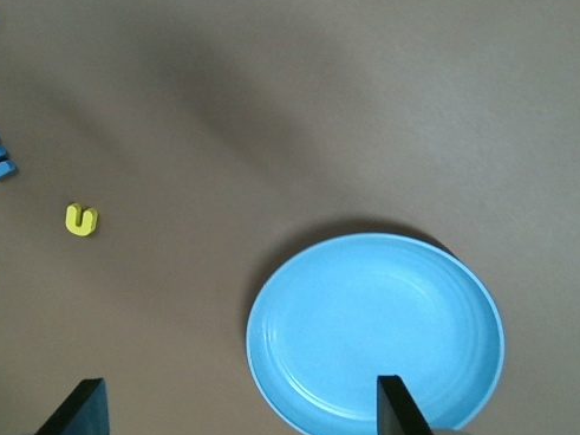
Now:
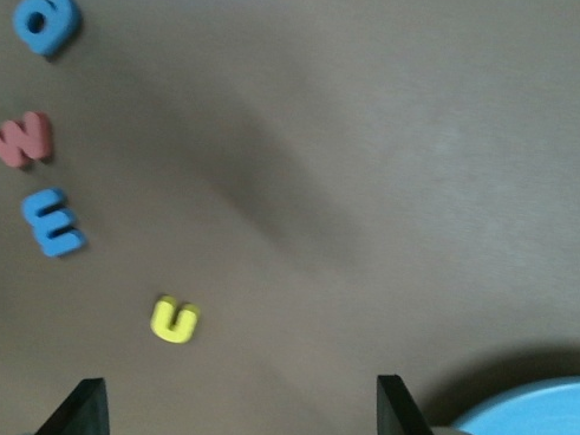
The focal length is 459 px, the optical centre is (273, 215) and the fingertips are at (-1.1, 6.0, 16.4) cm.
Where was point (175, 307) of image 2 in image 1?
[80, 210]
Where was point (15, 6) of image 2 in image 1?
out of view
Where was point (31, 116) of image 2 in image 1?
out of view
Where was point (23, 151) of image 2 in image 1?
out of view
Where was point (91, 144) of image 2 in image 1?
[10, 98]
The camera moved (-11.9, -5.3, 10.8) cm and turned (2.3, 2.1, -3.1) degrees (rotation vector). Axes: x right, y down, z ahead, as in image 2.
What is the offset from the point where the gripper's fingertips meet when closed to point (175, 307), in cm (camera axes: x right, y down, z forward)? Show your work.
In image 1: (80, 210)
Lens distortion: small
With the camera's turn undone = (80, 210) rotated by (-2.3, -2.1, 3.1) degrees = (60, 217)
Shift in x = 60 - 175 = -115 px
Pixels from centre = 60 - 273 = -213 px
Depth = (focal length · move right - pixels from centre · move ahead) / shift = (459 · (-11.9) - (-213) · 10.8) / (-115) = (-5462.1 - (-2300.4)) / (-115) = -3161.7 / (-115) = 27.5 cm
Right of the camera = (x - centre x) · depth / focal length = (175 - 273) · 27.5 / 459 = -5.9 cm
Down from the camera = (y - centre y) · depth / focal length = (307 - 215) · 27.5 / 459 = 5.5 cm
From the fingertips = (right, down, depth) - fingertips = (-5.9, 5.5, 27.5) - (-1.1, 6.0, 16.4) = (-4.8, -0.5, 11.1) cm
Between the fingers? no
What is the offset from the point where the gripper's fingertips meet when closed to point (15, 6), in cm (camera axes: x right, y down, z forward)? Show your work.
In image 1: out of view, so can't triangulate
Estimated depth ≈ 23.7 cm
Right of the camera ≈ -13.5 cm
Down from the camera ≈ -11.0 cm
From the fingertips = (right, down, depth) - fingertips = (-13.5, -11.0, 23.7) - (-1.1, 6.0, 16.4) = (-12.4, -17.0, 7.3) cm
Between the fingers? no
